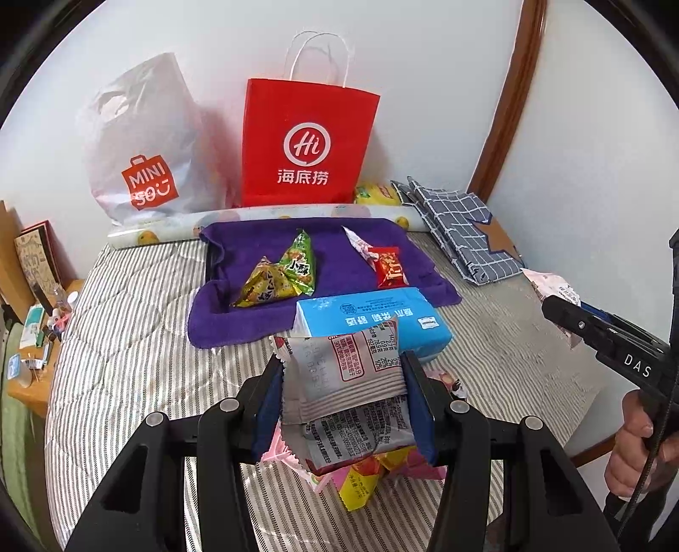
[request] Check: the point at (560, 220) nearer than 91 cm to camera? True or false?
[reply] true
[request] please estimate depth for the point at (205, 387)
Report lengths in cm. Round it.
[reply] 23 cm.
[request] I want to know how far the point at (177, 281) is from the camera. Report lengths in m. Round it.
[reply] Roughly 0.32 m from the viewpoint.
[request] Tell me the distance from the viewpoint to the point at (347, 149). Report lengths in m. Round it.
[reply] The depth is 0.44 m.
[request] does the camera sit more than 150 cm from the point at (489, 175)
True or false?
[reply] false
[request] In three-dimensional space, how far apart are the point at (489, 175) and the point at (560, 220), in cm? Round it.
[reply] Around 28 cm.
